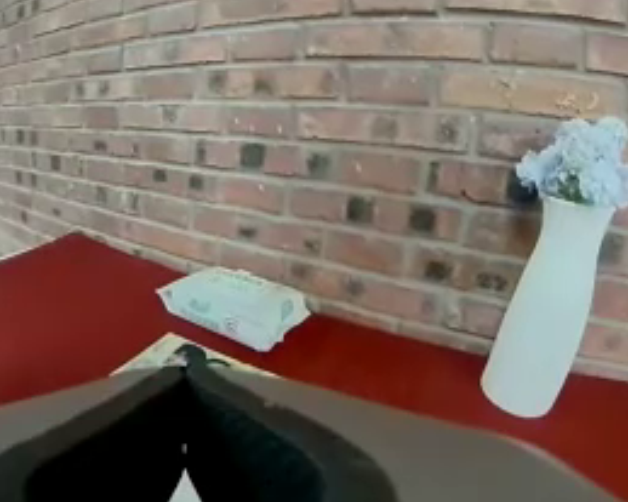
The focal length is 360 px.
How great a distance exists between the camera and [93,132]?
63.3cm

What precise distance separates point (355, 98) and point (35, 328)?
0.533 metres

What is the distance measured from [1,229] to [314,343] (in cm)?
103.4

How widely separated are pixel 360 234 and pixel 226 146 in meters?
0.245

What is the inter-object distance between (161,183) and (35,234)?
51.2cm

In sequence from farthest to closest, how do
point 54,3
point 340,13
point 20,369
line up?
point 54,3, point 340,13, point 20,369

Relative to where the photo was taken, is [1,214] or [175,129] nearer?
[175,129]

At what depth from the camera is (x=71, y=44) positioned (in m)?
0.584

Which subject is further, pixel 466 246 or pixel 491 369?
pixel 466 246

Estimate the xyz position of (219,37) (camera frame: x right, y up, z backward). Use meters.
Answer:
(-0.131, 0.334, -0.501)

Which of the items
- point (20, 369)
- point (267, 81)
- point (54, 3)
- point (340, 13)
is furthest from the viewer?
point (54, 3)

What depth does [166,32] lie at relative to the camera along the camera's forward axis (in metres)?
0.520

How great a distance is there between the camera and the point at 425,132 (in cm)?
47.2

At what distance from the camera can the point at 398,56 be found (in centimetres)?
44.9

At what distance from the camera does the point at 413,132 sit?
47.7 cm

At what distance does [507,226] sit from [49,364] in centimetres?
57.9

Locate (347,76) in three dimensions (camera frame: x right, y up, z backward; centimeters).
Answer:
(5.6, 23.1, -47.5)

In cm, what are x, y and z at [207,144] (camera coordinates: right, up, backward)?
(-16.9, 17.5, -56.5)

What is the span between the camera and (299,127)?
20.28 inches

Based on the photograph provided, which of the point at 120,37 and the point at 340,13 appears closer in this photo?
the point at 340,13

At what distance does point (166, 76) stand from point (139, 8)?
0.151m

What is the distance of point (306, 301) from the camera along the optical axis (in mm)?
594

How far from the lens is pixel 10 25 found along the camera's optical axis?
621 millimetres
